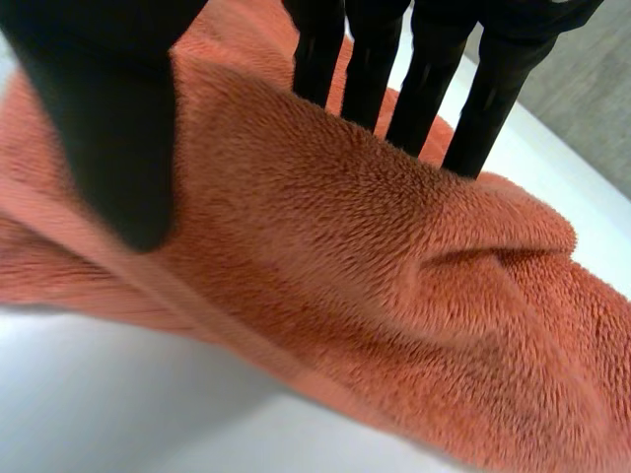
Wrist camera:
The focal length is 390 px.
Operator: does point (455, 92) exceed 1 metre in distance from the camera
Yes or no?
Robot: no
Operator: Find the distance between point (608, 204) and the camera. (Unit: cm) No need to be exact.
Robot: Somewhere near 50 centimetres.
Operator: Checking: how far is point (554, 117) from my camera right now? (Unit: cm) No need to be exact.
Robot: It's 61 centimetres away.
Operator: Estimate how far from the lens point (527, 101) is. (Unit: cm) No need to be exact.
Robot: It's 64 centimetres away.
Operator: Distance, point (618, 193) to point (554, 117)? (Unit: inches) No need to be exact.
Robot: I get 6 inches.
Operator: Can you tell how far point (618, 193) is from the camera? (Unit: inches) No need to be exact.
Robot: Estimated at 22 inches.
